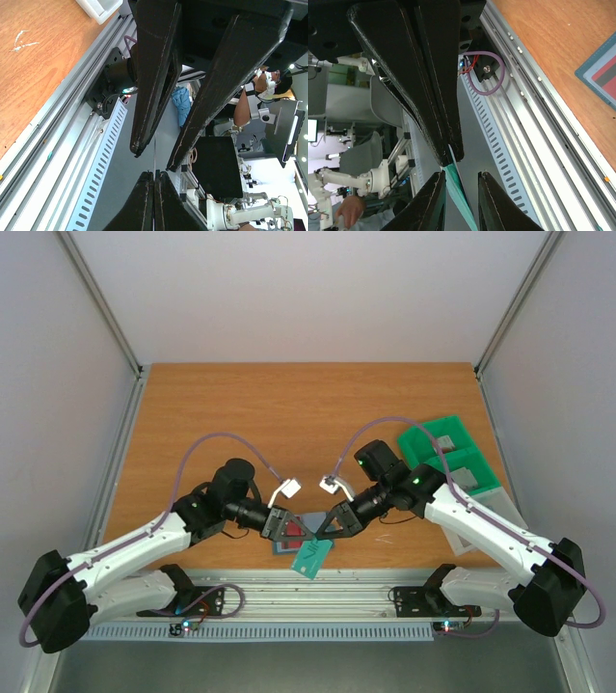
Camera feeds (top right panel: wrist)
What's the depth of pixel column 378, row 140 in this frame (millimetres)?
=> The z-distance from the camera to pixel column 378, row 140 is 1555 millimetres.
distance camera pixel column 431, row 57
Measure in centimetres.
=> Pixel column 431, row 57 has a depth from the camera of 8 centimetres.
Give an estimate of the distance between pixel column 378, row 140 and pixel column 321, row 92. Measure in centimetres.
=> The segment joining pixel column 378, row 140 and pixel column 321, row 92 has a length of 81 centimetres.
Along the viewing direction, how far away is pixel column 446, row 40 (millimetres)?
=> From where the picture was taken, pixel column 446, row 40 is about 85 millimetres away.
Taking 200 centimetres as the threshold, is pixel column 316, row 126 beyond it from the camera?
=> Yes.
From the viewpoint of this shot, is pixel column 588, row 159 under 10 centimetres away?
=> No.
